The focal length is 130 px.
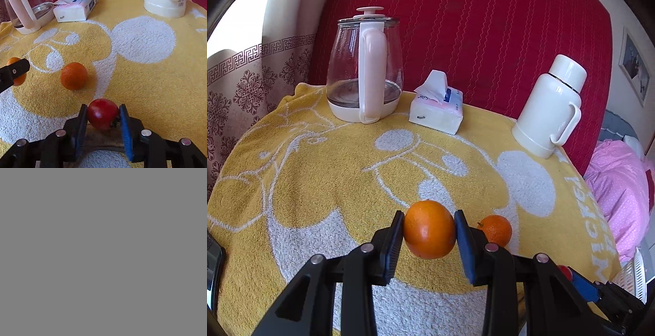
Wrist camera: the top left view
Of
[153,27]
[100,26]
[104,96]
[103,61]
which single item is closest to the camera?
[104,96]

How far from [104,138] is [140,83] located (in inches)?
3.72

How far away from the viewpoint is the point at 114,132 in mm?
124

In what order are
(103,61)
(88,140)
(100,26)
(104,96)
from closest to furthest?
(88,140), (104,96), (103,61), (100,26)

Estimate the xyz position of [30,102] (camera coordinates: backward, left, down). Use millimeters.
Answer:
(-190, 117, 32)

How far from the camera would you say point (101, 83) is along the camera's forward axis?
19.1 centimetres

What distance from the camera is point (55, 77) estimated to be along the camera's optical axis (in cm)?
21.2

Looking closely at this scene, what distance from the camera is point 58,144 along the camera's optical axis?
68 millimetres

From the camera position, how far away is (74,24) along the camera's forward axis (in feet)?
1.01

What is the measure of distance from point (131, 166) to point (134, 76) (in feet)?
0.40

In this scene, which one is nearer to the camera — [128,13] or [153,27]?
[153,27]

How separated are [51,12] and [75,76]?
0.29 metres

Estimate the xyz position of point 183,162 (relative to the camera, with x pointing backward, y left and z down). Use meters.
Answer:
(-0.053, -0.043, 0.043)

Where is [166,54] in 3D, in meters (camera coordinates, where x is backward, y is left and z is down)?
(-0.204, -0.108, -0.049)

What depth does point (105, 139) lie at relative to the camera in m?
0.12

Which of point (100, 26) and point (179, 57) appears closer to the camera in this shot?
point (179, 57)

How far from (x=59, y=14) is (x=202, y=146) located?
15.91 inches

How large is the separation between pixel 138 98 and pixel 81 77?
0.08m

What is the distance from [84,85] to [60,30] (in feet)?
0.63

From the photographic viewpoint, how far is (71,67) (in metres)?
0.17

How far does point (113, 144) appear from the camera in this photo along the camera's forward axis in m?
0.12

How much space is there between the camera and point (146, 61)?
0.20 m

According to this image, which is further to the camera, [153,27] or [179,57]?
[153,27]
